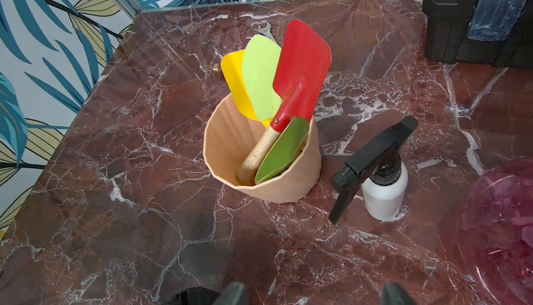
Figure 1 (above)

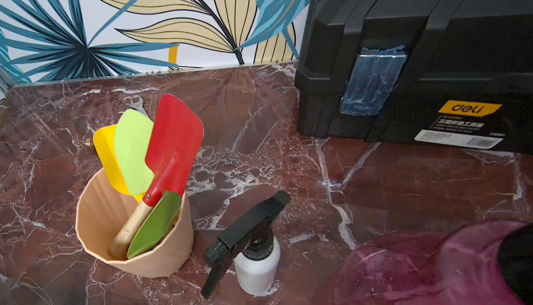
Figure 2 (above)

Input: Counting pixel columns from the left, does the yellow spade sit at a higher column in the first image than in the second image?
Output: yes
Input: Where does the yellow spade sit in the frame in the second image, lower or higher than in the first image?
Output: lower
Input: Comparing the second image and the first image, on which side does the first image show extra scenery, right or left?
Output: left
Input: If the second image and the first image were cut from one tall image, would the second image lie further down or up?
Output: up
